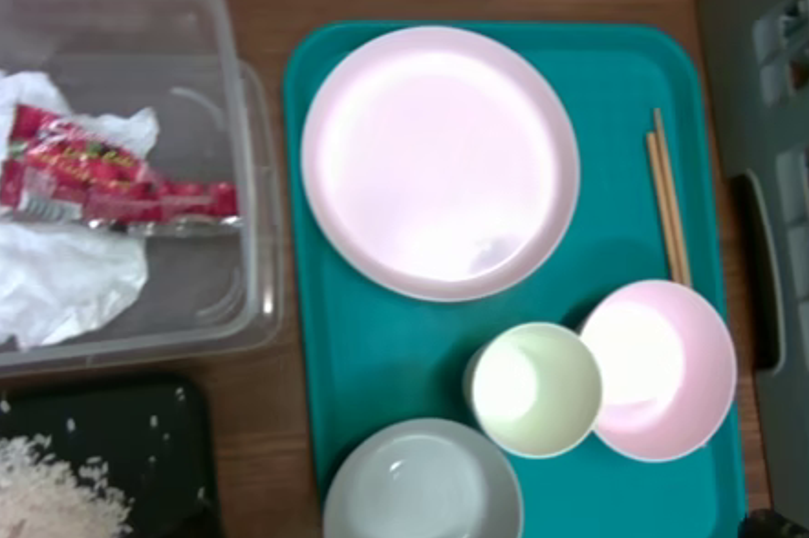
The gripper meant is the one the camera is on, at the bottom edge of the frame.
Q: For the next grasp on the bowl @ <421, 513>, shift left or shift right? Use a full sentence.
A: In this image, the bowl @ <421, 513> sits on the gripper's left.
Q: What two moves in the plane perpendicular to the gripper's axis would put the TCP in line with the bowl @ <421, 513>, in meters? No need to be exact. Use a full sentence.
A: Aligning the claw with the bowl @ <421, 513> in gripper coordinates takes 0.04 m to the left and 0.22 m down.
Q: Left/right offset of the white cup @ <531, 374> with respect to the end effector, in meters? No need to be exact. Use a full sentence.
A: The lateral move that lines the hand up with the white cup @ <531, 374> is 0.03 m to the right.
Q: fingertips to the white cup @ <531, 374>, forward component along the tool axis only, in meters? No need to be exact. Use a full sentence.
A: For the fingertips to be even with the white cup @ <531, 374>, the arm must advance 0.28 m.
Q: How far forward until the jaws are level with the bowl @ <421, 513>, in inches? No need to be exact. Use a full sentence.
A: The bowl @ <421, 513> lies ahead of the gripper tips, along the gripper axis, by 9 in.
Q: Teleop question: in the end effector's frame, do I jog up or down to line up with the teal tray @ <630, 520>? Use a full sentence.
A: To aim directly at the teal tray @ <630, 520>, the end effector must shift, in its own frame, down.
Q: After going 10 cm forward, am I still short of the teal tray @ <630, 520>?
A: yes
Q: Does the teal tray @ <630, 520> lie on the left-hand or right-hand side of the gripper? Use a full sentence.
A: With the gripper as reference, the teal tray @ <630, 520> sits to the right.
